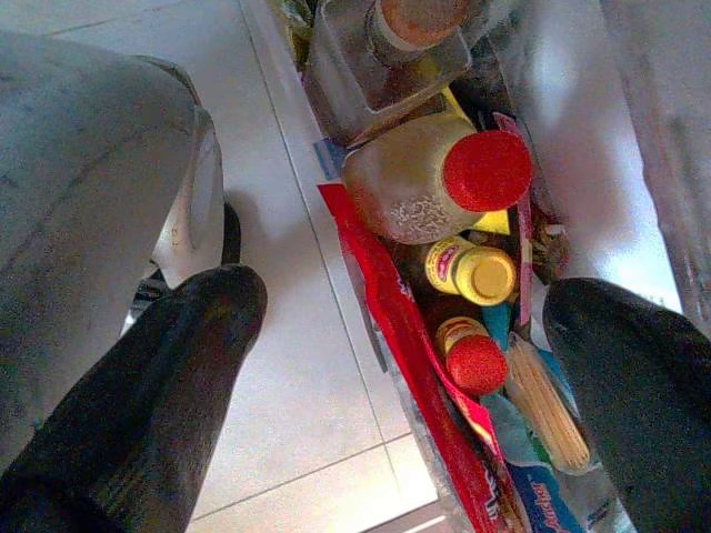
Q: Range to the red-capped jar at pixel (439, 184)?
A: 23.1cm from the camera.
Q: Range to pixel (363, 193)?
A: 26.7cm from the camera.
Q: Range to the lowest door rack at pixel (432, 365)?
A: 26.2cm from the camera.
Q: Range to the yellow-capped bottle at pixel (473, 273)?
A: 24.0cm from the camera.
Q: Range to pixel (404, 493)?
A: 68.8cm from the camera.
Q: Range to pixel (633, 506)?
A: 7.4cm from the camera.
